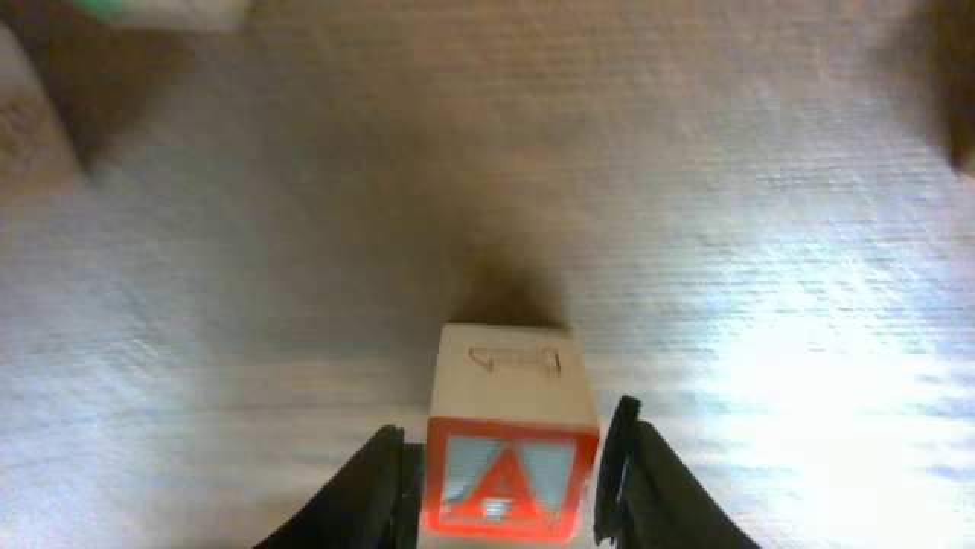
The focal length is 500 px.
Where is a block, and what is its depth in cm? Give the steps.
Pixel: (512, 426)
Opposite edges: (429, 428), (597, 438)
Apparent span = √((597 - 429)² + (438 - 428)²) = 168 px
True span ≈ 2.7 cm
Depth = focal length × true span / apparent span = 500 × 2.7 / 168 = 8.0 cm
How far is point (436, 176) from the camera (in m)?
0.097
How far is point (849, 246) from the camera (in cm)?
10.2
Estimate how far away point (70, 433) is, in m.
0.129
